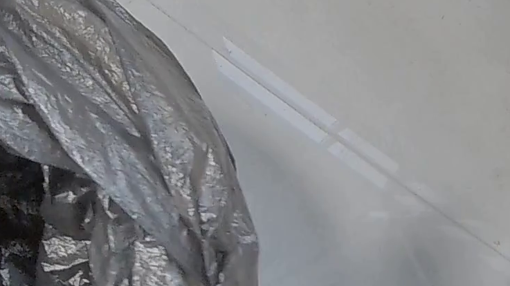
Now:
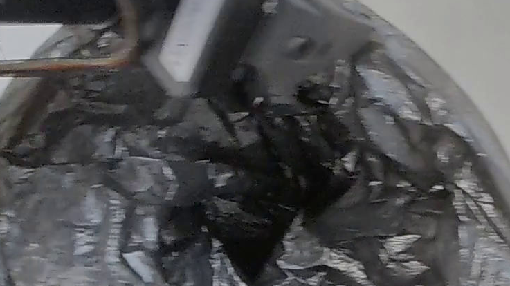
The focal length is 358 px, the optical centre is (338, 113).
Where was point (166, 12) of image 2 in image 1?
moved
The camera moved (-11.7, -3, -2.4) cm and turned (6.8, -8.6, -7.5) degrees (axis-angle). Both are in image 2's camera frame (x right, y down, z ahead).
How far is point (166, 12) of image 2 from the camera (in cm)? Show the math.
Same point in image 1: it moved, so can't triangulate
Depth by eye ≈ 8.7 cm
